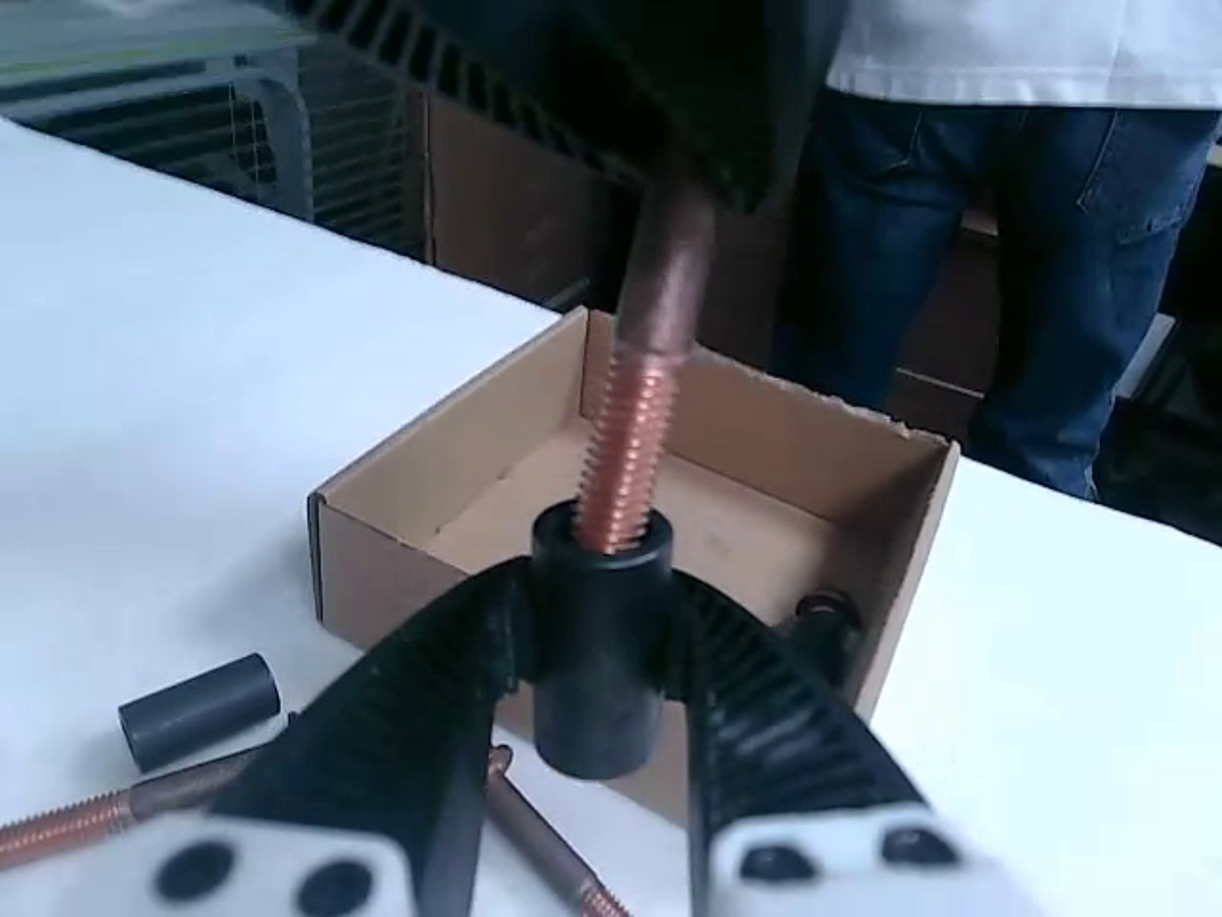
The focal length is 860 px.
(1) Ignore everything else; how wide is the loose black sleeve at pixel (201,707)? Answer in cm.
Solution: approx. 1.8 cm
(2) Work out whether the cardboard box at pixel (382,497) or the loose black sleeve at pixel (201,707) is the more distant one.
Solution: the cardboard box
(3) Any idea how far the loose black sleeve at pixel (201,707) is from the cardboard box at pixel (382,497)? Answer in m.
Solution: approx. 0.082 m
